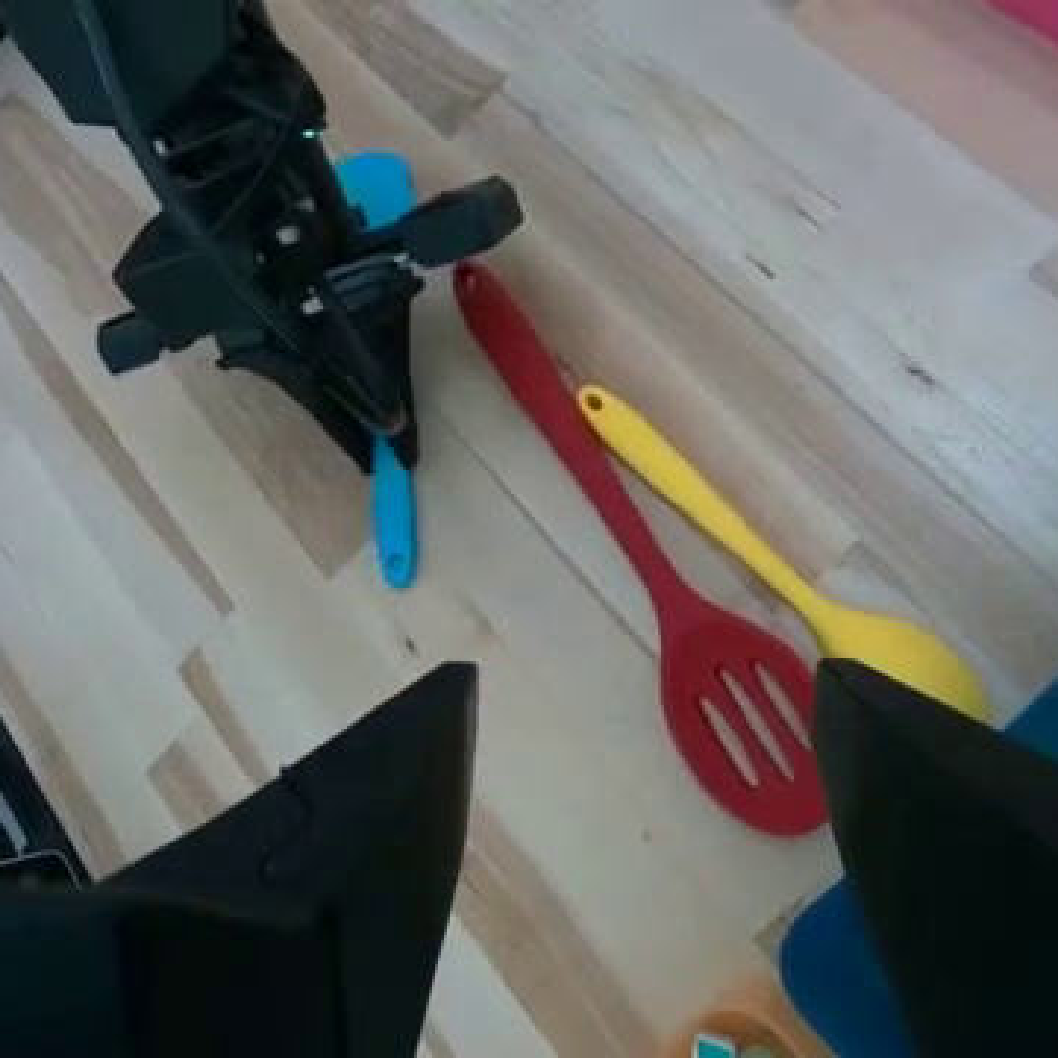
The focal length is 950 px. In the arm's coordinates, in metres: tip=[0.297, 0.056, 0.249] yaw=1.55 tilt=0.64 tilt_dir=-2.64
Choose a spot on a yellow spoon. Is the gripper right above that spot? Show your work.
Yellow spoon: pixel (847, 636)
Where the gripper would land: (835, 702)
Offset right in the image: about 0.006 m
Offset up in the image: about 0.024 m
Image right, in the arm's axes = (cos(yaw), sin(yaw)) = (cos(1.55), sin(1.55)) = (0.021, 1.000)
Image up, in the arm's axes = (-sin(yaw), cos(yaw)) = (-1.000, 0.021)
Move = offset right * image right + offset up * image up = 0.006 * (0.021, 1.000) + 0.024 * (-1.000, 0.021) = (-0.024, 0.007) m
Target = tip + move = (0.297, 0.056) + (-0.024, 0.007) = (0.273, 0.063) m
Distance to move = sqrt((-0.024)^2 + 0.007^2) = 0.025 m
Lined up (within 0.02 m)? 0.025 >= 0.02, so no
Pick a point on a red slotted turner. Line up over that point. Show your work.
Red slotted turner: pixel (745, 747)
Where the gripper would land: (835, 702)
Offset right in the image: about -0.033 m
Offset up in the image: about -0.017 m
Image right, in the arm's axes = (cos(yaw), sin(yaw)) = (cos(1.55), sin(1.55)) = (0.021, 1.000)
Image up, in the arm's axes = (-sin(yaw), cos(yaw)) = (-1.000, 0.021)
Move = offset right * image right + offset up * image up = -0.033 * (0.021, 1.000) + (-0.017) * (-1.000, 0.021) = (0.016, -0.033) m
Target = tip + move = (0.297, 0.056) + (0.016, -0.033) = (0.313, 0.023) m
Distance to move = sqrt(0.016^2 + (-0.033)^2) = 0.037 m
Already lined up (within 0.02 m)? 0.037 >= 0.02, so no
